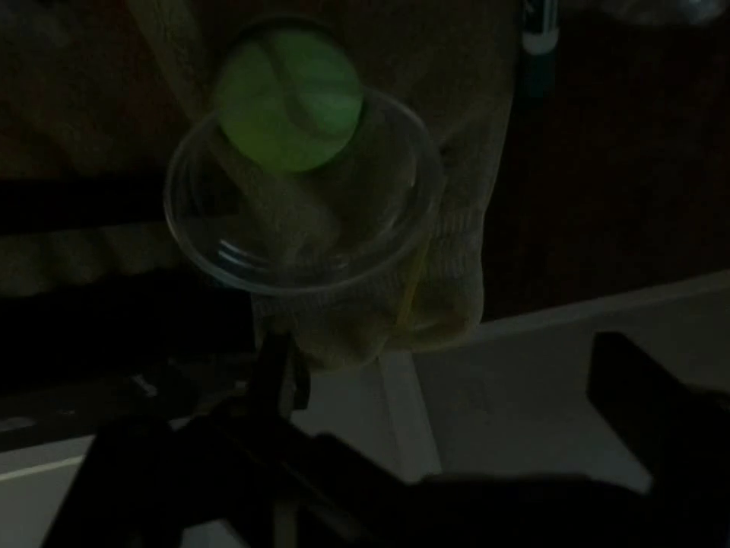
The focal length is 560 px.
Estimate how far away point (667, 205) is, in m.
0.404
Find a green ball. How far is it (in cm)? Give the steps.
Location: (287, 88)
Edge pixels: (272, 30), (305, 170)
Span in pixels = sqrt((305 - 272)^2 + (170 - 30)^2) = 144 px
Physical span ≈ 5.7 cm
Distance from the camera = focal length * physical span / span in pixels = 560 * 5.7 / 144 = 22.2 cm
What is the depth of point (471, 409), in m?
1.812
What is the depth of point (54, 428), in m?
0.370
